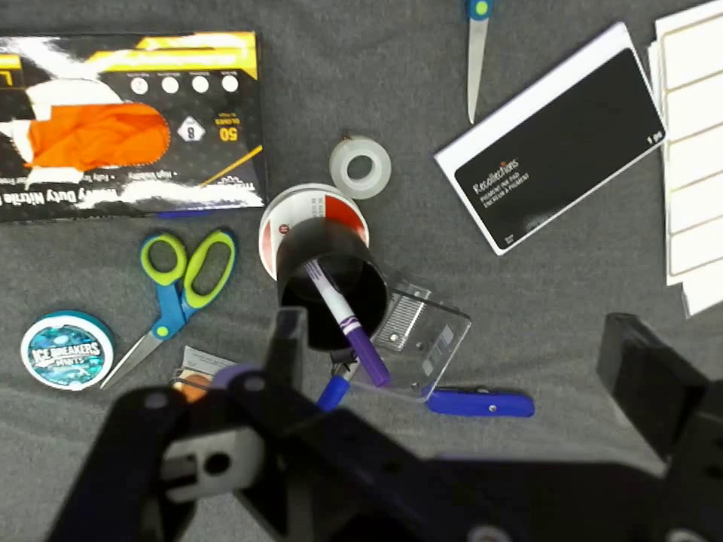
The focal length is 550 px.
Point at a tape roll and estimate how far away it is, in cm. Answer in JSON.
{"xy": [357, 145], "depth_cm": 48.8}
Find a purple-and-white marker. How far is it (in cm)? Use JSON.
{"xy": [350, 326], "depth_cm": 40.3}
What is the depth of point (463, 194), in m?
0.518
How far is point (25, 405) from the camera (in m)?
0.553
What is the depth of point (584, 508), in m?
0.084
